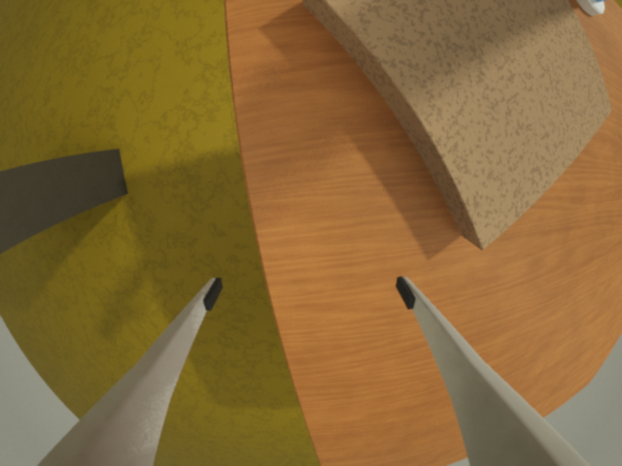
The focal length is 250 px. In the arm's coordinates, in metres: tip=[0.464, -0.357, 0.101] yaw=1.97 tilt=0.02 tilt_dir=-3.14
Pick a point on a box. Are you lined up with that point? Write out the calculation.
Box: at (479, 94)
Spot straight below the gripper: (308, 224)
Offset right in the image ≈ 0.105 m
Offset up in the image ≈ 0.094 m
Image right, in the arm's axes = (cos(yaw), sin(yaw)) = (cos(1.97), sin(1.97)) = (-0.389, 0.921)
Image up, in the arm's axes = (-sin(yaw), cos(yaw)) = (-0.921, -0.389)
Move = offset right × image right + offset up × image up = 0.105 × (-0.389, 0.921) + 0.094 × (-0.921, -0.389) = (-0.127, 0.060) m
Goal = tip + move = (0.464, -0.357) + (-0.127, 0.060) = (0.337, -0.297) m
Length of the move = √((-0.127)² + 0.060²) = 0.140 m
Lined up (within 0.02 m)? 0.140 ≥ 0.02, so no
